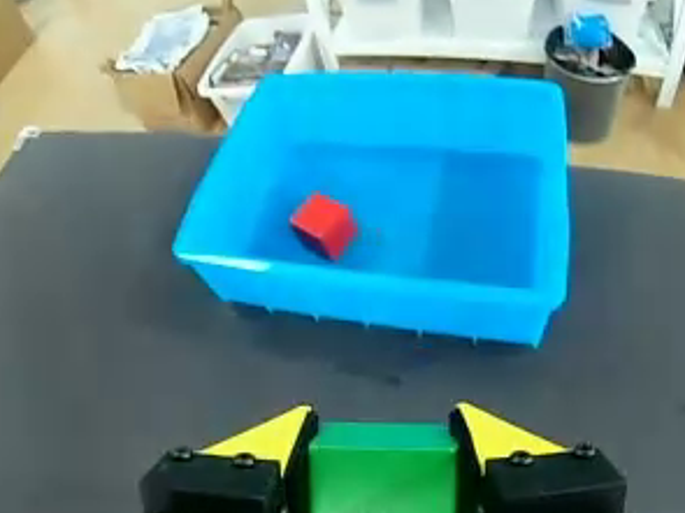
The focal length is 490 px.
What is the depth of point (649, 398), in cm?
25.6
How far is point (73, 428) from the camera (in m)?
0.279
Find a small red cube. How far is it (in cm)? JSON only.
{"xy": [321, 221], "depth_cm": 31.6}
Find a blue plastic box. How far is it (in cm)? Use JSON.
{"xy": [444, 168], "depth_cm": 36.9}
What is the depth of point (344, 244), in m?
0.335
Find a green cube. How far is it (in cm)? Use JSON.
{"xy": [381, 481], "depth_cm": 10.0}
